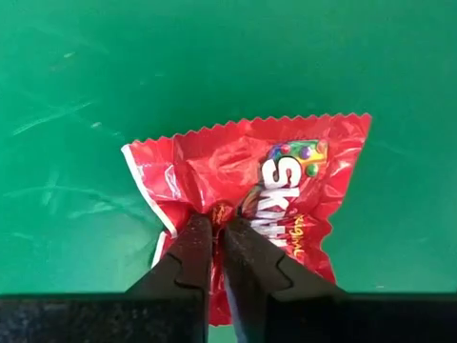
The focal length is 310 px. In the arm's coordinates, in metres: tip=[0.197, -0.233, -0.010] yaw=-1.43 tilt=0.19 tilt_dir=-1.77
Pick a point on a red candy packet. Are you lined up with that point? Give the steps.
Red candy packet: pixel (248, 186)
Where the gripper would land: (216, 228)
Error right in the picture ≈ 0.006 m
Error up in the picture ≈ 0.021 m
Picture right, in the arm's axes = (cos(yaw), sin(yaw)) = (cos(-1.43), sin(-1.43)) = (0.140, -0.990)
Picture up, in the arm's axes = (-sin(yaw), cos(yaw)) = (0.990, 0.140)
Move = error right × picture right + error up × picture up = 0.006 × (0.140, -0.990) + 0.021 × (0.990, 0.140) = (0.022, -0.003) m
Goal = tip + move = (0.197, -0.233) + (0.022, -0.003) = (0.219, -0.236) m
Length of the move = √(0.022² + (-0.003)²) = 0.022 m
Lined up (within 0.02 m)? 0.022 ≥ 0.02, so no
